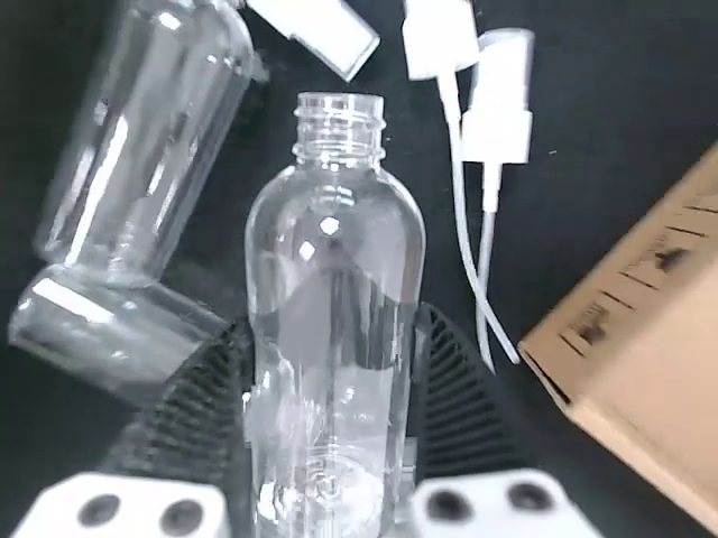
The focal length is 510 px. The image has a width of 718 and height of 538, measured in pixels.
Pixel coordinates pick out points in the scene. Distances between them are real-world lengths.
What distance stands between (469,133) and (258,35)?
0.267 feet

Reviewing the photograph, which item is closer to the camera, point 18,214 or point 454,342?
point 454,342

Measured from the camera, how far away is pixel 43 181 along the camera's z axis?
193 mm

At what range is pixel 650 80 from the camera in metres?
0.184

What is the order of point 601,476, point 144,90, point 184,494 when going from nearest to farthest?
point 184,494 < point 144,90 < point 601,476

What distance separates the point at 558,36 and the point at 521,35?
15mm

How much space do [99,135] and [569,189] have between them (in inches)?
6.55

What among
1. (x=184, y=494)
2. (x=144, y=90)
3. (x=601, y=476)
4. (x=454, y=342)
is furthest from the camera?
(x=601, y=476)

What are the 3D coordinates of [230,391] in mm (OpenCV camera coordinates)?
(-25, 26, 105)

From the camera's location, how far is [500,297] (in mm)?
204

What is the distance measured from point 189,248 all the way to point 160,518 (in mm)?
136

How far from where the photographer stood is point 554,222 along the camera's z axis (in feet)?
0.642

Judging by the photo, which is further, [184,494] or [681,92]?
[681,92]

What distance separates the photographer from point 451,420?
0.317 ft

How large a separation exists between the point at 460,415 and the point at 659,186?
0.149 metres

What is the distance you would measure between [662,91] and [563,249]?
6.6 centimetres

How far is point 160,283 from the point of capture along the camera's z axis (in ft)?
0.652

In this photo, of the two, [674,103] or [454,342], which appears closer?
[454,342]

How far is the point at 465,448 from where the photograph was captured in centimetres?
9.1

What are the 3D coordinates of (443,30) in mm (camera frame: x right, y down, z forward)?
(29, -73, 161)

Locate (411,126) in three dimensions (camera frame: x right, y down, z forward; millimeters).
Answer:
(21, -50, 185)

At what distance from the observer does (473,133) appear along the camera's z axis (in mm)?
180

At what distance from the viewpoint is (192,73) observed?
161mm
